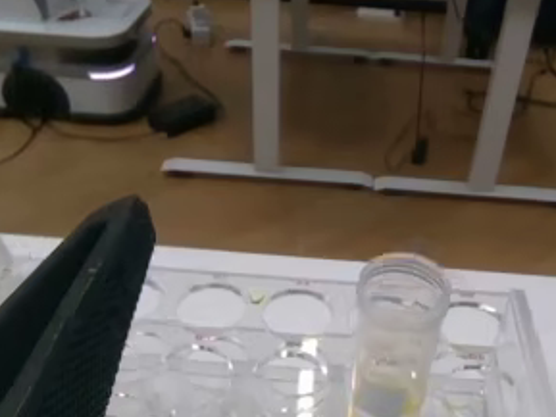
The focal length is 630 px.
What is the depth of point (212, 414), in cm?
25.7
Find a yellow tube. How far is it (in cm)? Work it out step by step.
Location: (393, 389)
Edges: (354, 359), (430, 379)
Apparent span = √((430 − 354)² + (379 − 359)²) = 79 px
Physical span ≈ 2.9 cm
Distance = focal length × physical span / apparent span = 630 × 2.9 / 79 = 23.1 cm
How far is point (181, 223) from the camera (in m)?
1.591
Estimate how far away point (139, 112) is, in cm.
202.4
